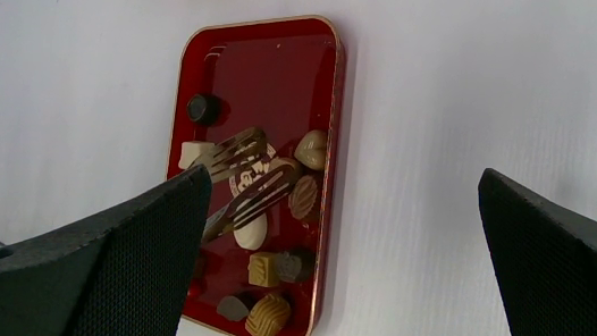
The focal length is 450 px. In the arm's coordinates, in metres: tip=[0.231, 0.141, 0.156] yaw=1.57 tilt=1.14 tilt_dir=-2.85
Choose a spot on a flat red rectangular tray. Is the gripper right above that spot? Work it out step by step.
Flat red rectangular tray: at (271, 69)
Spot straight below the gripper: (470, 192)
Error right in the image ≈ -0.156 m
Error up in the image ≈ 0.100 m
Image right, in the arm's axes = (cos(yaw), sin(yaw)) = (cos(1.57), sin(1.57)) = (0.001, 1.000)
Image up, in the arm's axes = (-sin(yaw), cos(yaw)) = (-1.000, 0.001)
Move = error right × image right + error up × image up = -0.156 × (0.001, 1.000) + 0.100 × (-1.000, 0.001) = (-0.100, -0.156) m
Goal = tip + move = (0.231, 0.141) + (-0.100, -0.156) = (0.131, -0.015) m
Distance to move = √((-0.100)² + (-0.156)²) = 0.185 m
Lined up (within 0.02 m)? 0.185 ≥ 0.02, so no
